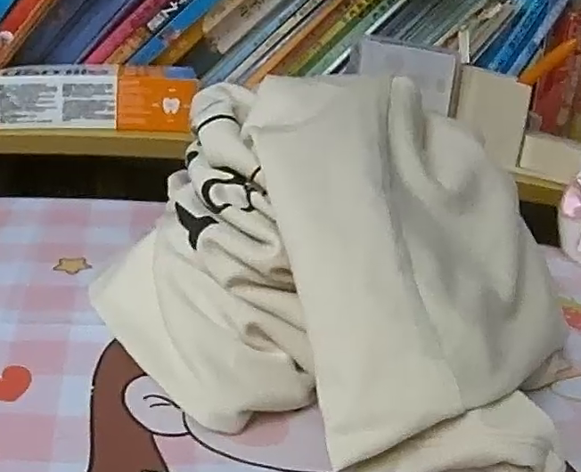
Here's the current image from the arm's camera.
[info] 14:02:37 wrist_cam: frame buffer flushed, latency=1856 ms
Prompt: Is the spot at pixel (67, 284) more remote from the camera than the spot at pixel (385, 353)? (Y/N)
Response: Y.

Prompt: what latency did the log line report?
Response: the log reported a latency of 1856 ms.

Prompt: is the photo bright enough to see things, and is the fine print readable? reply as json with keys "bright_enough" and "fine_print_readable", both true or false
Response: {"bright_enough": true, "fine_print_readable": false}

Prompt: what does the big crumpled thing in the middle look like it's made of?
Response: it looks like soft, fairly thick fabric, maybe a cotton or fleece knit.

Prompt: Which of the spot at pixel (102, 240) and the spot at pixel (473, 327) is at the greater distance from the camera?
Response: The spot at pixel (102, 240).

Prompt: Report the depth value at the cream garment at (352, 280). In centimeters, please. A rough figure will do.
Response: 23cm.

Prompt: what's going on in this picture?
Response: a crumpled cream garment with black markings sits on a pink and white checked surface with cartoon prints, in front of a shelf full of books.

